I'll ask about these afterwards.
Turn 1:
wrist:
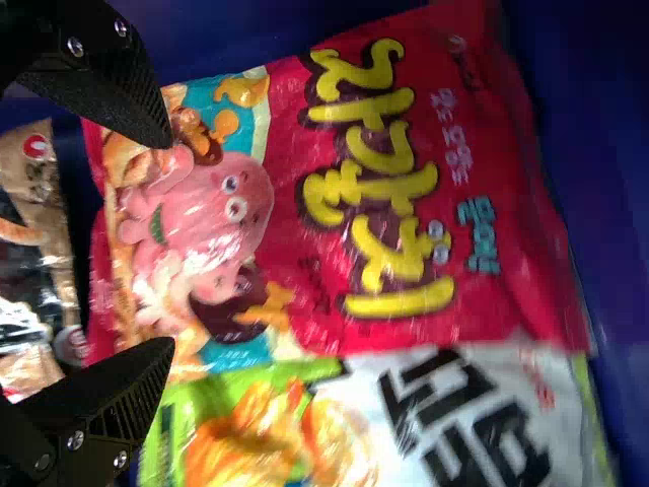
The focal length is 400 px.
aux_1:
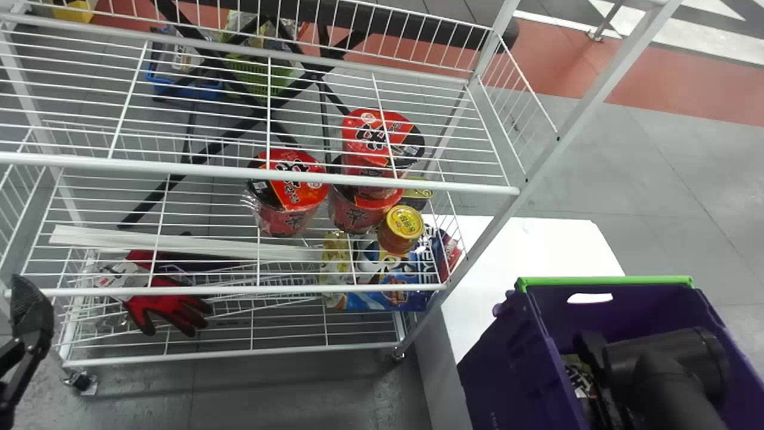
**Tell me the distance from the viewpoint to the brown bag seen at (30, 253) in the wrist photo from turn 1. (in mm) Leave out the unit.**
228

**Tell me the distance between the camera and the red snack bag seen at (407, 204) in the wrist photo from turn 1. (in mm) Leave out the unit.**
162

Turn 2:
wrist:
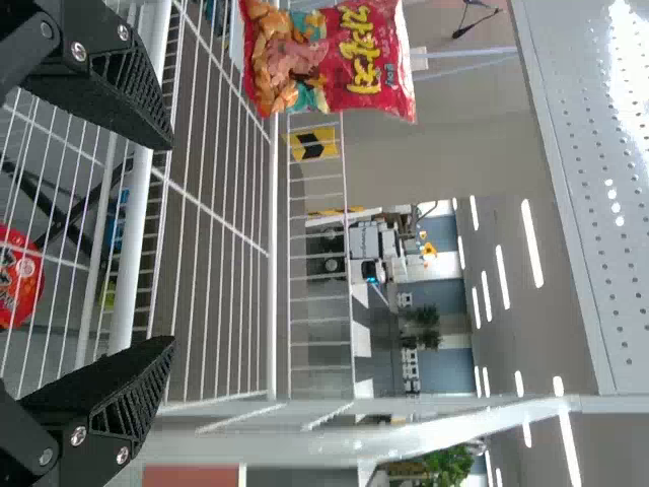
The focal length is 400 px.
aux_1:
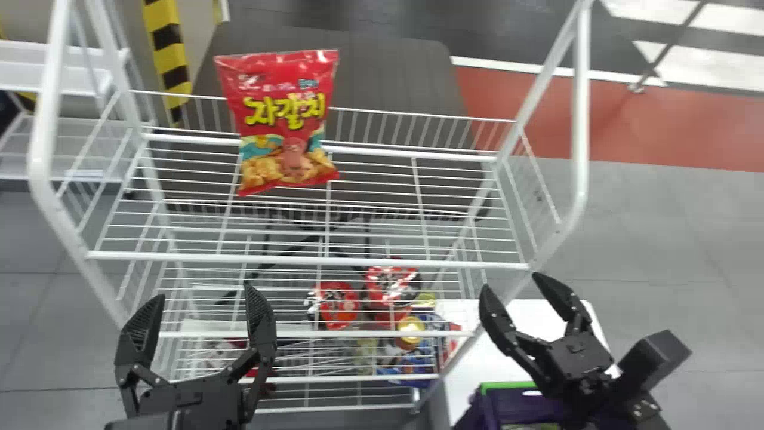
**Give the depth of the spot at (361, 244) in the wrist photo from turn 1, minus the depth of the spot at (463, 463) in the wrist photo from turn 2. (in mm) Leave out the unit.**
-7358

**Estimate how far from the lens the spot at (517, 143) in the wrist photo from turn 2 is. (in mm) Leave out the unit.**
1744

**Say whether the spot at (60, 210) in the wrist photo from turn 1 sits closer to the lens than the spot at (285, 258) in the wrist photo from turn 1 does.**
No.

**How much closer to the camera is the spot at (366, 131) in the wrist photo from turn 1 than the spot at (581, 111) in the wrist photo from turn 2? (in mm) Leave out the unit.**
308

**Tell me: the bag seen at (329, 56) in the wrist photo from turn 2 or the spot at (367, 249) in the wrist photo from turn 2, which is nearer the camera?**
bag seen at (329, 56) in the wrist photo from turn 2

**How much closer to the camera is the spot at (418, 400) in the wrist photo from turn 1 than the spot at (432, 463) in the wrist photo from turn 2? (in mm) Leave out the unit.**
7120

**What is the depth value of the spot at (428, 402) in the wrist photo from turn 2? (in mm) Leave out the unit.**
436

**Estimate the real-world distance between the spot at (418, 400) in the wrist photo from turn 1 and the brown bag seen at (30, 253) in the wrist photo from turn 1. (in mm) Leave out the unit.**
226

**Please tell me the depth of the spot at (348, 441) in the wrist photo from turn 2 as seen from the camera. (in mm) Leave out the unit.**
198

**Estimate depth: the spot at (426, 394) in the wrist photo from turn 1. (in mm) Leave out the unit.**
174

